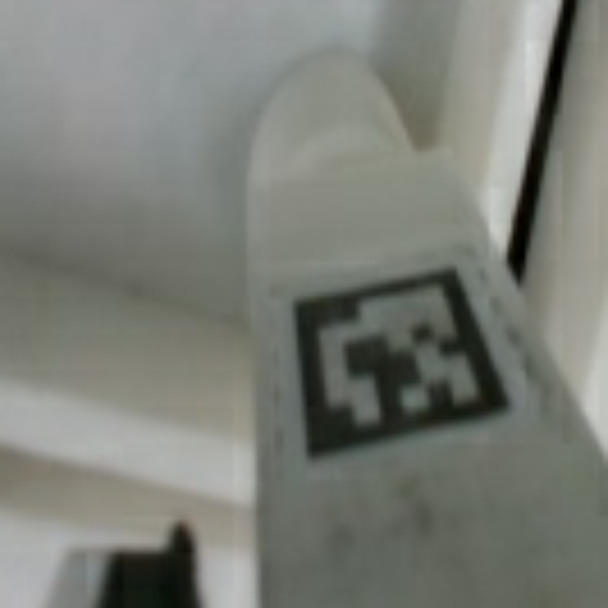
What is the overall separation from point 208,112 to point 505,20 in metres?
0.056

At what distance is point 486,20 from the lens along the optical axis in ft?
0.412

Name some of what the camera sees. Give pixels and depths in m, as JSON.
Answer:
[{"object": "leg", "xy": [427, 354], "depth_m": 0.076}]

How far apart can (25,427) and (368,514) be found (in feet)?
0.257

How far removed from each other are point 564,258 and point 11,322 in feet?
0.320

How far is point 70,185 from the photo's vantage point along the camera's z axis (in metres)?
0.138

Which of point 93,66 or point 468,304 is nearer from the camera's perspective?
point 468,304

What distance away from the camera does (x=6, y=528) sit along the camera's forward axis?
124 millimetres

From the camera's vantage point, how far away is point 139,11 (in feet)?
0.431

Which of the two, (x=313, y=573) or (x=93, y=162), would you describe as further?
(x=93, y=162)

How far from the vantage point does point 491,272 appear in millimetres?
84

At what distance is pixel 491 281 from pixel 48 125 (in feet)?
0.287

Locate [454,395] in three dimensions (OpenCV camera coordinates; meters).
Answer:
(0.015, 0.005, 0.072)

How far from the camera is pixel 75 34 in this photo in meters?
0.131

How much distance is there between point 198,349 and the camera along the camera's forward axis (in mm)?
140

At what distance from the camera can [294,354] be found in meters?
0.079

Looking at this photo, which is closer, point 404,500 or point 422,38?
point 404,500

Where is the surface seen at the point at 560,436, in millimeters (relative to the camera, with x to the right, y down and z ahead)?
(24, 7, 66)
